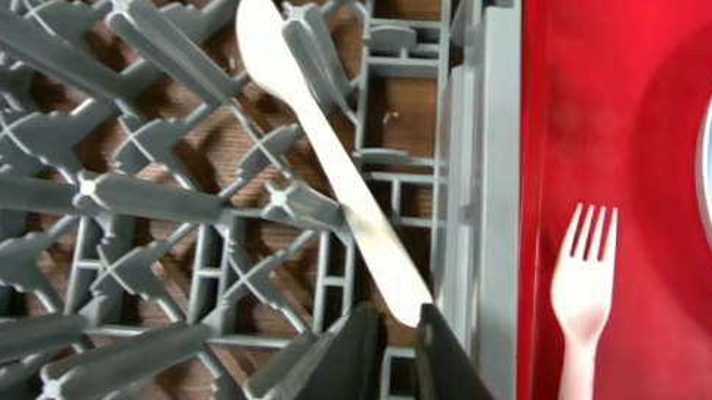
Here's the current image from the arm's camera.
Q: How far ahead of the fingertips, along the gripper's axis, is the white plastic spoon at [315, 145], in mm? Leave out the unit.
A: 108
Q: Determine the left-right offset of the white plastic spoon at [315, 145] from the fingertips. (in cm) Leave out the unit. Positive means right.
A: -3.5
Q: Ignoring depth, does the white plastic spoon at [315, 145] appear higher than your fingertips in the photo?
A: yes
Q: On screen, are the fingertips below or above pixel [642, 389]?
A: above
